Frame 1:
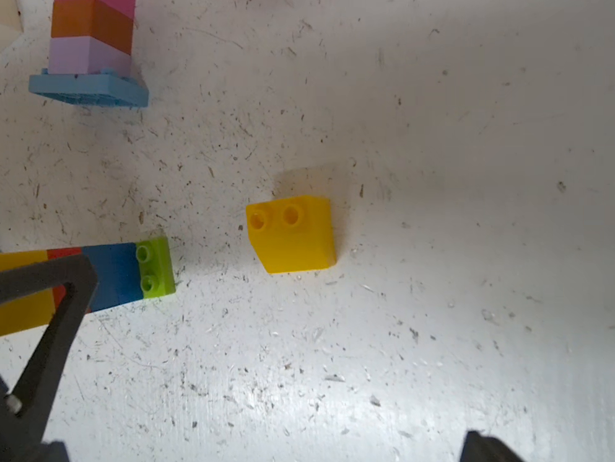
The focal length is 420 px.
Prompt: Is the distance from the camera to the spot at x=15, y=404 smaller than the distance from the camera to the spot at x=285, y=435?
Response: yep

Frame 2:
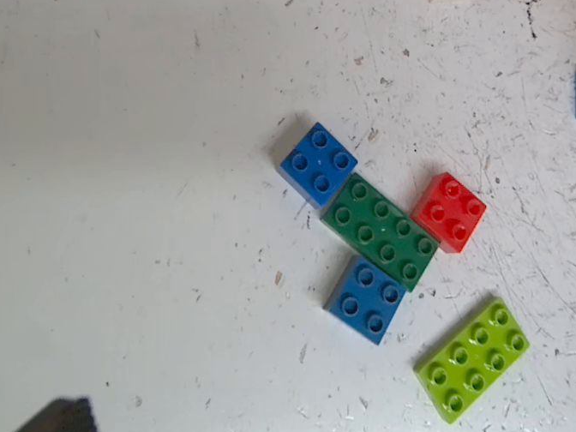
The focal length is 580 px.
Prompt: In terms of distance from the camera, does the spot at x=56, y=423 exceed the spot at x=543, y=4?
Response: nope

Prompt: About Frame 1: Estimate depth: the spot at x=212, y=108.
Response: 8.9 in

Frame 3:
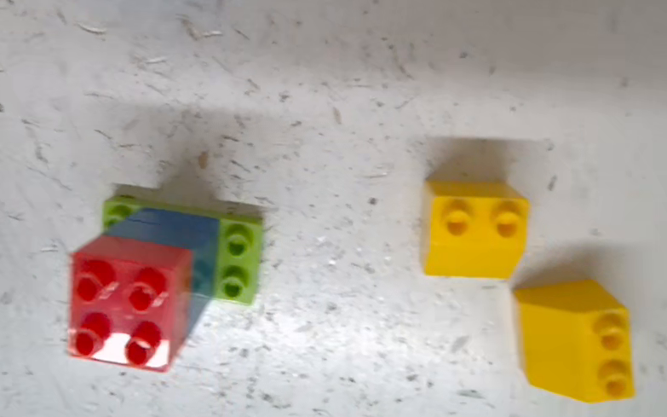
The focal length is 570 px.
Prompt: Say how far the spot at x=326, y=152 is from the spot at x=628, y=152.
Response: 4.4 in

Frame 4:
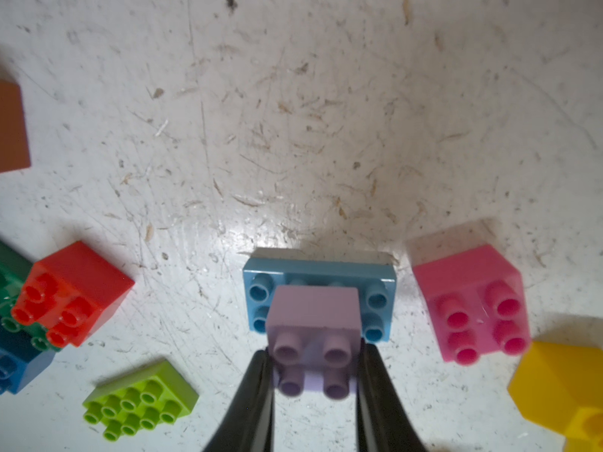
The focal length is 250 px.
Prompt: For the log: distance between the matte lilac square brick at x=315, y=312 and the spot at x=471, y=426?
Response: 5.2 in

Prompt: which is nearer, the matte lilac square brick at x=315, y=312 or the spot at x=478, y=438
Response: the matte lilac square brick at x=315, y=312

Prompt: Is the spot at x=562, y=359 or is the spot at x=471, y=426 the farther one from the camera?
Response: the spot at x=471, y=426

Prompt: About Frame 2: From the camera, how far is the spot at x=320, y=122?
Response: 13.1 in

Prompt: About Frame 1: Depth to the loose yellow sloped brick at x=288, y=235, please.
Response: 7.2 in

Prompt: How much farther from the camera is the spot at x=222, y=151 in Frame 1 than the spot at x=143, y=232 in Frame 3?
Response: 1.3 in

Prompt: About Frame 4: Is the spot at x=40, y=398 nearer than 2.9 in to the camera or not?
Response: nope

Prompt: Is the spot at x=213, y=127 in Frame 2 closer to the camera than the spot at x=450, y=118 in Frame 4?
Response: nope

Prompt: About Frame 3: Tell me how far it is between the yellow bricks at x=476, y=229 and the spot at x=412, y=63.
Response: 2.5 in

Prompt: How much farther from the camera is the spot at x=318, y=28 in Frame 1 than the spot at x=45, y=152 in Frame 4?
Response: 3.9 in

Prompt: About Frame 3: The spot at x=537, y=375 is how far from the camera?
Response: 8.9 in

